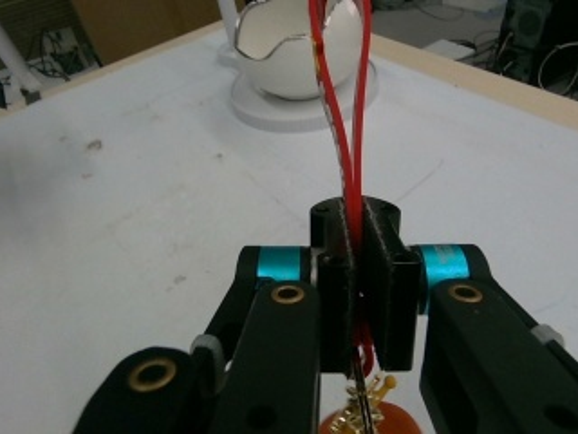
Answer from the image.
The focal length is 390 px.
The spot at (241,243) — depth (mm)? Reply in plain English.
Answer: The depth of the spot at (241,243) is 301 mm.
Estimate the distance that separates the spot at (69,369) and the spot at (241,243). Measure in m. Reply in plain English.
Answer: The straight-line distance between the spot at (69,369) and the spot at (241,243) is 0.135 m.
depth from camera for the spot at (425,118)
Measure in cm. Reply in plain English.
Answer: The spot at (425,118) appears at a camera distance of 37.8 cm.
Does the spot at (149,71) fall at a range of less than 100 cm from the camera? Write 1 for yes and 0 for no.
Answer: 1
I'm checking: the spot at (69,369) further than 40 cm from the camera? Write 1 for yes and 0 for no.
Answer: 0
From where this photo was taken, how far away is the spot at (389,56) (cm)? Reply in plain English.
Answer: The spot at (389,56) is at a depth of 50.0 cm.
